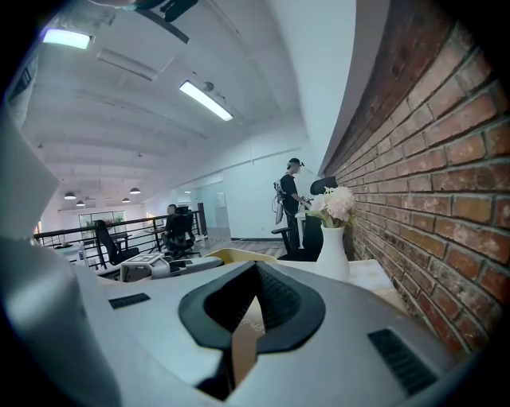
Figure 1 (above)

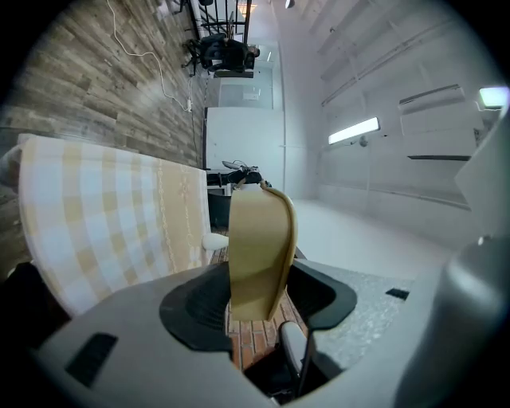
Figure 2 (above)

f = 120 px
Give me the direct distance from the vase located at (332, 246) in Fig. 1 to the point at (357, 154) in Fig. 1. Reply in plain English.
Looks like 0.77 m.
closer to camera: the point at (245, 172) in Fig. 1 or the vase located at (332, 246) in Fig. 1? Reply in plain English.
That's the vase located at (332, 246) in Fig. 1.
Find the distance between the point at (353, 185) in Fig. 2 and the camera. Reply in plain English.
2.13 m from the camera.
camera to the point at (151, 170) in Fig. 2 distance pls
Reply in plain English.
0.25 m, roughly.
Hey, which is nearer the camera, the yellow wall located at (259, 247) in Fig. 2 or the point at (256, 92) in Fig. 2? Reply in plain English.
That's the yellow wall located at (259, 247) in Fig. 2.
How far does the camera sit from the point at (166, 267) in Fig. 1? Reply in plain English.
Somewhere near 0.15 m.
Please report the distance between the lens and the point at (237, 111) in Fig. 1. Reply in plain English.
Its depth is about 2.56 m.
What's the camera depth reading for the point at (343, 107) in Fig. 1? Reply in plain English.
About 0.42 m from the camera.
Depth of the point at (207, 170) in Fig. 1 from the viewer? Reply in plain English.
It's about 3.80 m away.
